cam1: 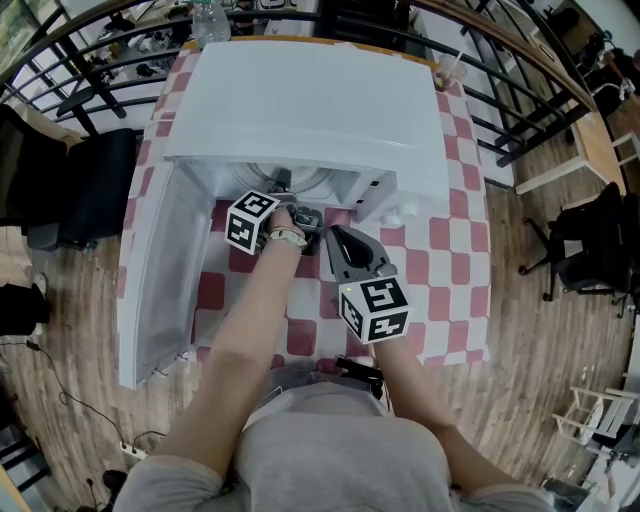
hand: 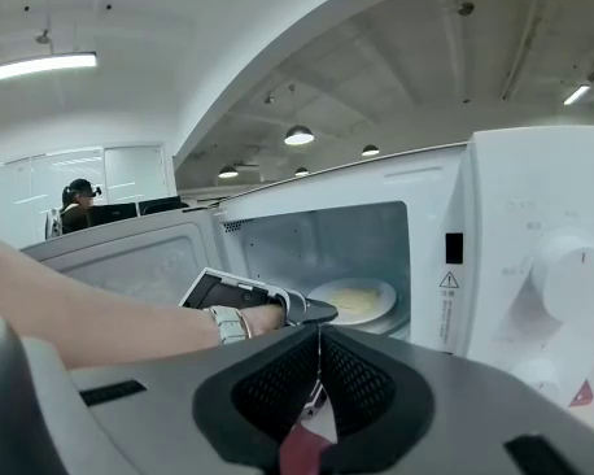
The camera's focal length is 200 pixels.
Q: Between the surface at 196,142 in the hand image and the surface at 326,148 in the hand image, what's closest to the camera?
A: the surface at 196,142 in the hand image
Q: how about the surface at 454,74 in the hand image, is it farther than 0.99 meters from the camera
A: yes
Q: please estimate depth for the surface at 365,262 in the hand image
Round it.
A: 0.44 meters
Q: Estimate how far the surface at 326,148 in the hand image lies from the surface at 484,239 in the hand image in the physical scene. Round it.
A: 6.07 meters
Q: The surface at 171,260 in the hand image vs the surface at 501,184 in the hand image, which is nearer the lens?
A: the surface at 501,184 in the hand image
